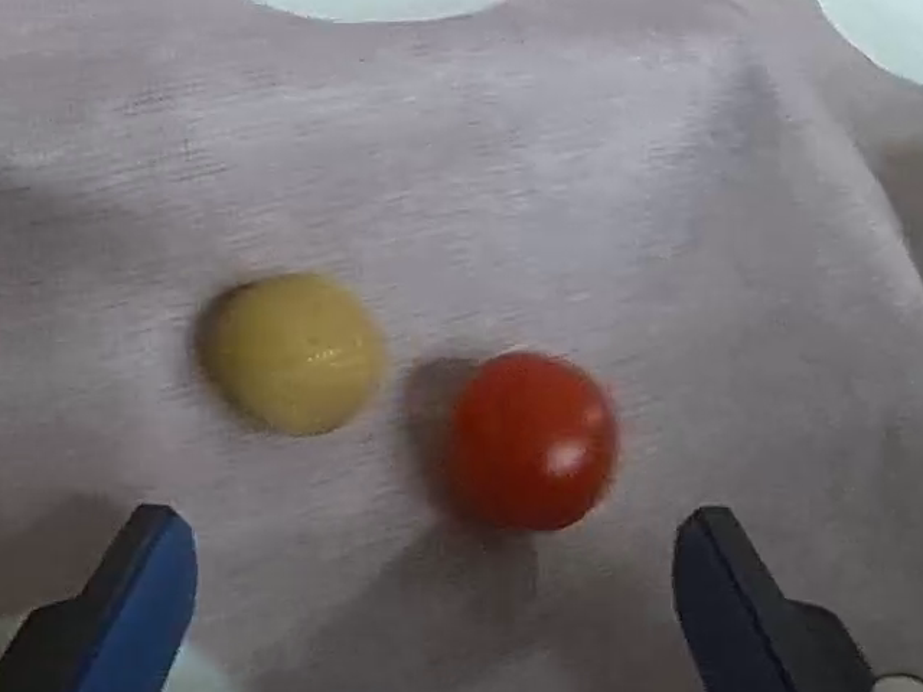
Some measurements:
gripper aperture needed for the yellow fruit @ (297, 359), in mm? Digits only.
27

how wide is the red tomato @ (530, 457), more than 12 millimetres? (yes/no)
yes

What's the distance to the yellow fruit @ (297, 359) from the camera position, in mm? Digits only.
133

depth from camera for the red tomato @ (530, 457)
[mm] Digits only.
134

